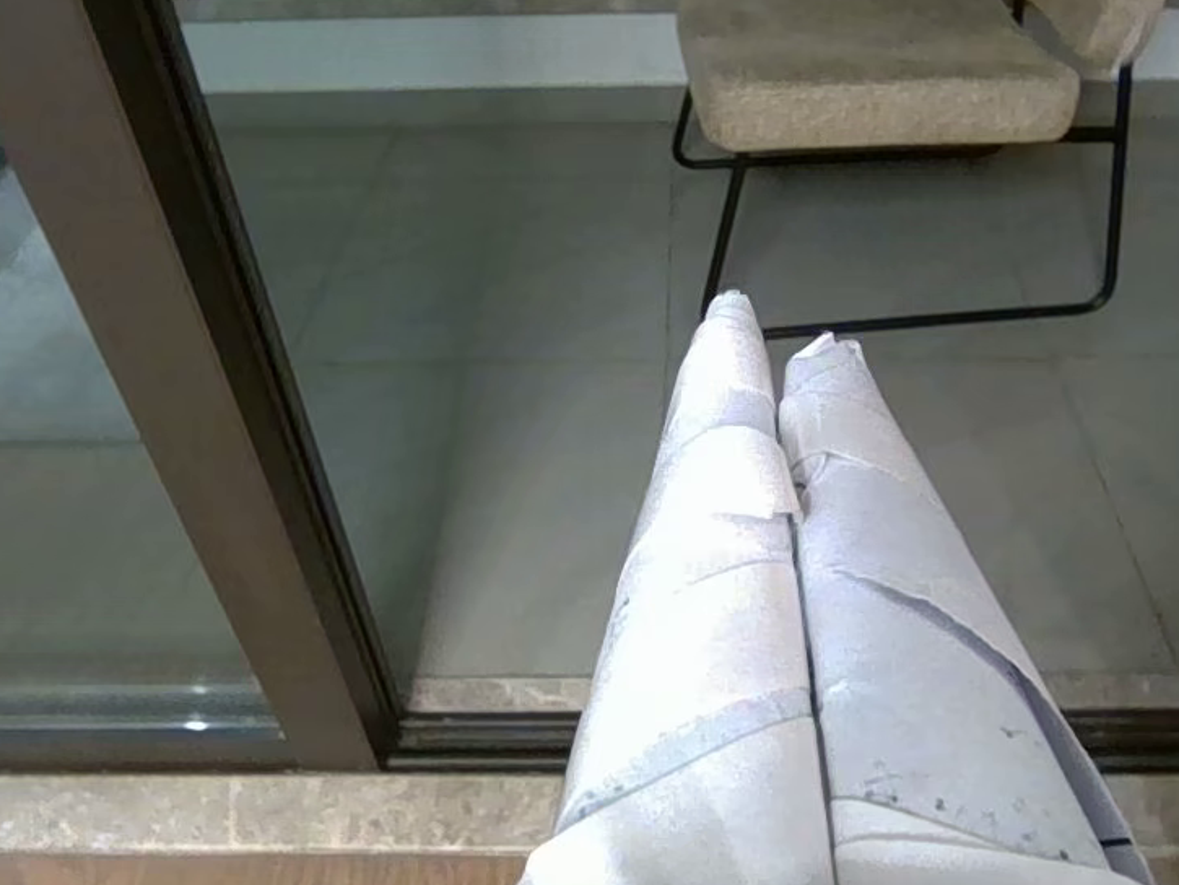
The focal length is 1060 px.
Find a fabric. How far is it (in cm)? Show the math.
Location: (851, 47)
Opposite edges: (681, 52), (1030, 40)
Apparent size = √((1030 - 681)² + (52 - 40)²) = 349 px
Actual size ≈ 50.6 cm
Depth = focal length · actual size / apparent size = 1060 · 50.6 / 349 = 153.7 cm
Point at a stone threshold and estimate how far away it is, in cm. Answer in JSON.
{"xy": [56, 812], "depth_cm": 104.1}
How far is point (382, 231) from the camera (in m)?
1.899
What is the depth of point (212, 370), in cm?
72.4
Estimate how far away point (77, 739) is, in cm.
105.8
